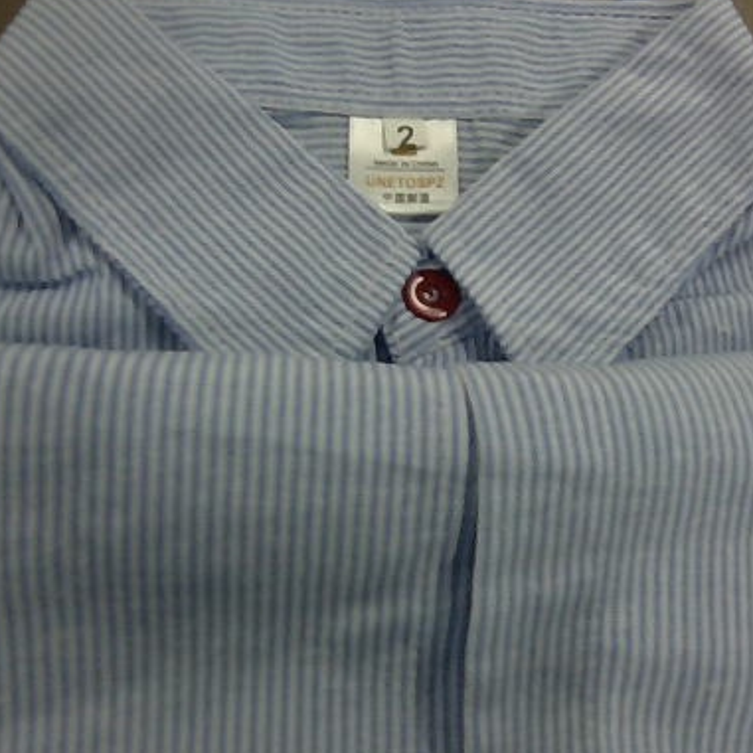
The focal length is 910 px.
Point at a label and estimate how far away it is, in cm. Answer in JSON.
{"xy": [402, 157], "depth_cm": 21.4}
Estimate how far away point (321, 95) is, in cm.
21.4
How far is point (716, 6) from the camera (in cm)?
22.6
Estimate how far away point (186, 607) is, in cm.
15.3
